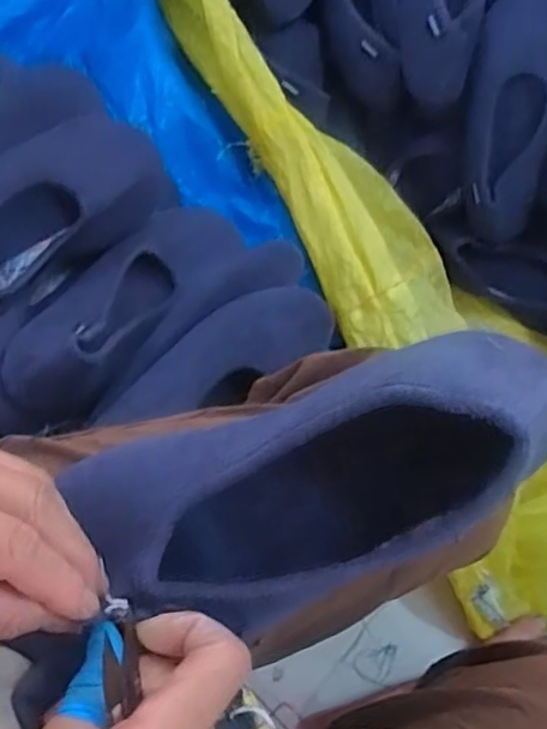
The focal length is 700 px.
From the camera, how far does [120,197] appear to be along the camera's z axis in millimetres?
574

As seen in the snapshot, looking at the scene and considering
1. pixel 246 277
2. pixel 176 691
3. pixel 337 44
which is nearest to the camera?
pixel 176 691

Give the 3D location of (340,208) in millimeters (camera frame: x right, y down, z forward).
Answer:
(64, -150, 688)

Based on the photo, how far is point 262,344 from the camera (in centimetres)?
55.8

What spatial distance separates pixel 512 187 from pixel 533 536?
397 millimetres

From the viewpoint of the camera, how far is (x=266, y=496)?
305mm

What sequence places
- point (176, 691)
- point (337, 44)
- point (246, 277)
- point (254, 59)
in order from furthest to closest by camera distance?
point (337, 44) → point (254, 59) → point (246, 277) → point (176, 691)

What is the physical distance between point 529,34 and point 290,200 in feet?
1.075

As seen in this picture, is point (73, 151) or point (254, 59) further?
point (254, 59)

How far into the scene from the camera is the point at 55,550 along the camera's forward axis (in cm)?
25.7

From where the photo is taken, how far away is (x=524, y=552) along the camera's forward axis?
2.422 ft

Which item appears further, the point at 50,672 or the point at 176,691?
the point at 50,672

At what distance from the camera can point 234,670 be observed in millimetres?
249

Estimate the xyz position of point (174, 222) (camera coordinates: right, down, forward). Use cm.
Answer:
(-9.1, -12.8, 63.7)

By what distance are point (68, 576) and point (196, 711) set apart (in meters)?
0.070

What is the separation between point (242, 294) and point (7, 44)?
38.8cm

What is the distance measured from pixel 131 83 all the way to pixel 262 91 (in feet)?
0.451

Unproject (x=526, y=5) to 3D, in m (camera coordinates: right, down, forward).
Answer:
(0.266, -0.379, 0.772)

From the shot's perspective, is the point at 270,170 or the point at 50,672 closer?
the point at 50,672

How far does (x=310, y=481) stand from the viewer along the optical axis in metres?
0.304

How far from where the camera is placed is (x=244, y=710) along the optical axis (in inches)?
10.66

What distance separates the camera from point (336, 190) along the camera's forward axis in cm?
69.7

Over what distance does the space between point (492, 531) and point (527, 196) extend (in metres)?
0.552
